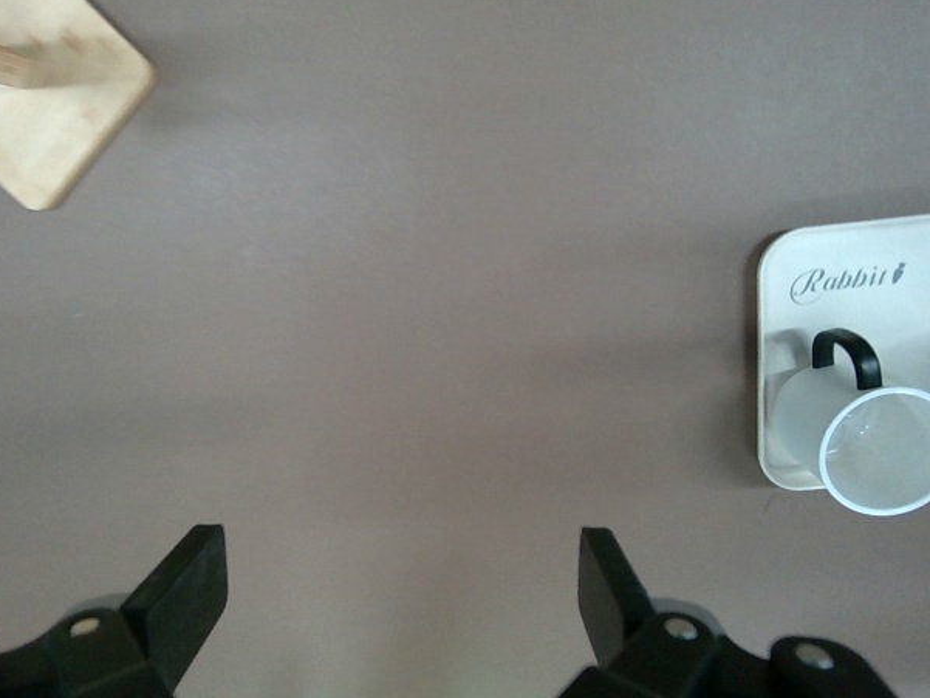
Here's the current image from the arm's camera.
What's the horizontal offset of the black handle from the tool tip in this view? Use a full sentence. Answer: The TCP must translate sideways to align with the black handle, by 12.1 inches to the right.
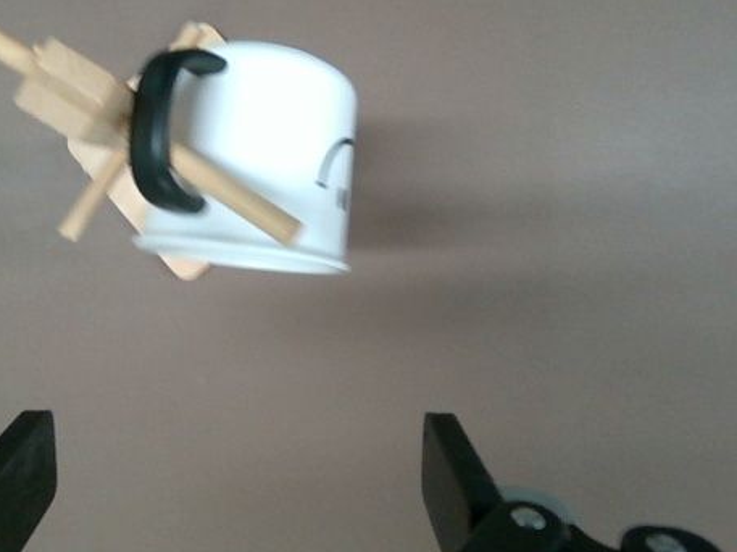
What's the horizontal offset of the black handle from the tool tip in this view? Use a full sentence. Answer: The TCP must translate sideways to align with the black handle, by 1.4 inches to the left.
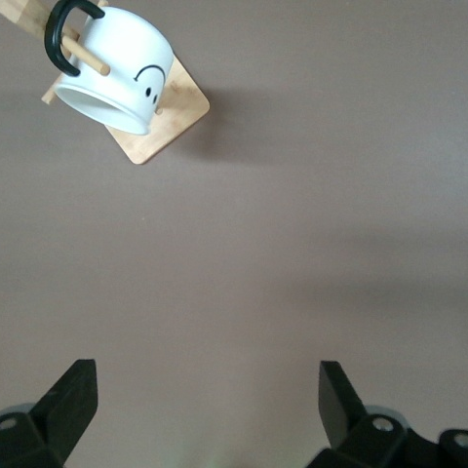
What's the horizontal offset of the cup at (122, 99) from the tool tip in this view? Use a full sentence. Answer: The TCP must translate sideways to align with the cup, by 3.6 inches to the left.
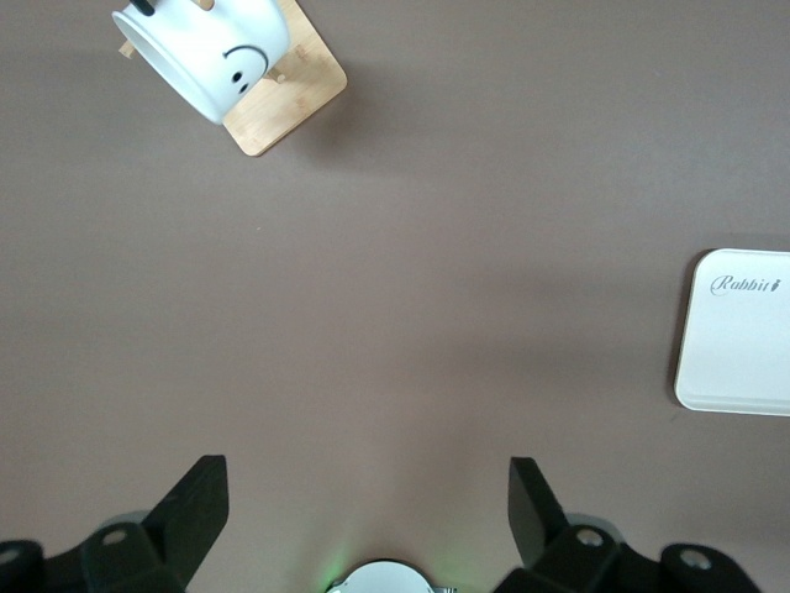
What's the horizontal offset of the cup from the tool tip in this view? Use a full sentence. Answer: The TCP must translate sideways to align with the cup, by 4.7 inches to the left.
